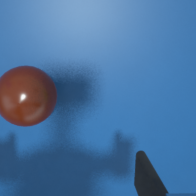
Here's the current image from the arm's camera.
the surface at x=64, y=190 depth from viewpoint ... 18 cm.
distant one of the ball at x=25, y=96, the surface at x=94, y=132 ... The surface at x=94, y=132.
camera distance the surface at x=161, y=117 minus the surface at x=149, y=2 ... 2 cm.
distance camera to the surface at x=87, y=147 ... 17 cm.
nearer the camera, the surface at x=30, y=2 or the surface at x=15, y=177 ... The surface at x=30, y=2.
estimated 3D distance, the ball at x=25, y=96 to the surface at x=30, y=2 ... 7 cm.
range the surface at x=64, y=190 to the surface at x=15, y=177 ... 4 cm.
